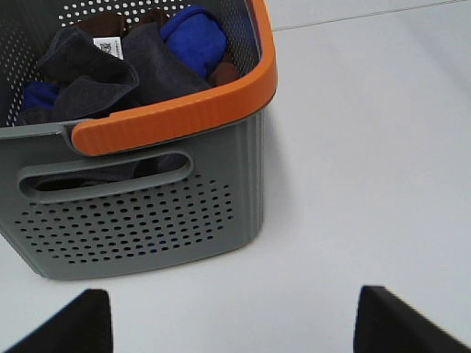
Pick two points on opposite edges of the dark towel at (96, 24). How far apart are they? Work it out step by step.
Real size ≈ 6.0 cm
Endpoints: (76, 24), (125, 24)
Size in pixels = 125 − 76 = 49 px
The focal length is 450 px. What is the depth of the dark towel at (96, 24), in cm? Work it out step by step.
Depth = focal length × real size / size in pixels = 450 × 6.0 / 49 = 55.1 cm
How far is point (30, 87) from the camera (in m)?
0.515
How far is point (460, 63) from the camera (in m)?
0.613
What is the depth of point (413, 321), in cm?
9.7
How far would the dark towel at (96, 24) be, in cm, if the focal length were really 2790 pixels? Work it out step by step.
Depth = focal length × real size / size in pixels = 2790 × 6.0 / 49 = 341.6 cm
